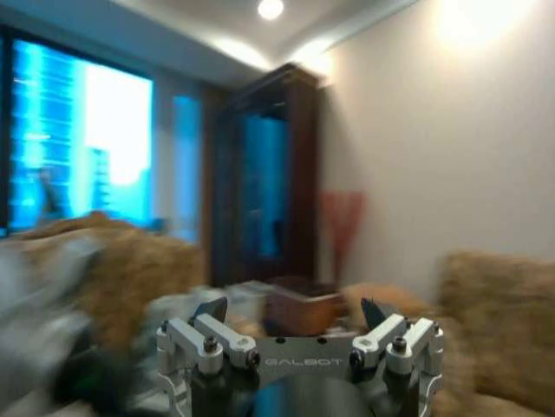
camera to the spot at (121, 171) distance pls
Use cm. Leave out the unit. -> 294.8
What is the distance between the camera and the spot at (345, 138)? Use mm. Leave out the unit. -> 2434
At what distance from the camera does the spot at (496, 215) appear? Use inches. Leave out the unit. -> 64.1
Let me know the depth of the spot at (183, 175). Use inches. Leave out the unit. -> 137.2
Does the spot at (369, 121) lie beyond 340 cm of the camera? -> no
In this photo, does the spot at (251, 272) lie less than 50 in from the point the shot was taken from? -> no
